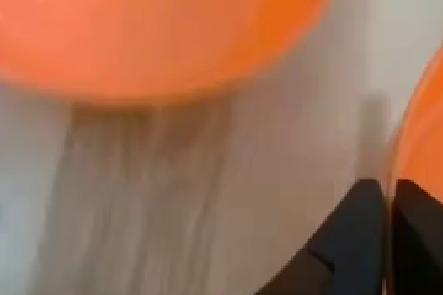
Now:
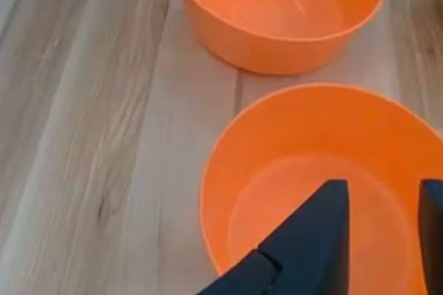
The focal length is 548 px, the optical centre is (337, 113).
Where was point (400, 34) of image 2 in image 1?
out of view
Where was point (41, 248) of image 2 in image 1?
out of view
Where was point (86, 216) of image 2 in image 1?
out of view
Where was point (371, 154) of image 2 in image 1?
out of view
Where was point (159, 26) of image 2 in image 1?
out of view
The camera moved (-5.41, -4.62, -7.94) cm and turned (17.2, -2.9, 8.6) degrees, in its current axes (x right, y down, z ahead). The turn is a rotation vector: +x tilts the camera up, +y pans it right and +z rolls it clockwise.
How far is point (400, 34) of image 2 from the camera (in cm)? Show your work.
Match in image 1: out of view, so can't triangulate
Depth: about 35.2 cm
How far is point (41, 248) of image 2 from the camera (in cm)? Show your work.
Match in image 1: out of view, so can't triangulate
Depth: about 22.8 cm
